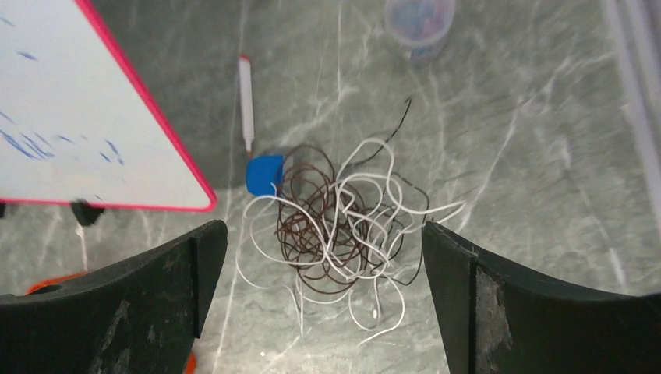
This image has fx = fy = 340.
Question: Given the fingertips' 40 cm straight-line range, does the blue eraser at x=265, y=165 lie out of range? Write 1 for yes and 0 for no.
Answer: 0

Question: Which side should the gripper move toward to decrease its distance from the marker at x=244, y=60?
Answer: left

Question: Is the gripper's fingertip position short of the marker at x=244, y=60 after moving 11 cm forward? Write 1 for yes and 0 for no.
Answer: 1

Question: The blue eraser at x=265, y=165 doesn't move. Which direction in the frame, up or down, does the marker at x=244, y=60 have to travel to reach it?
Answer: down

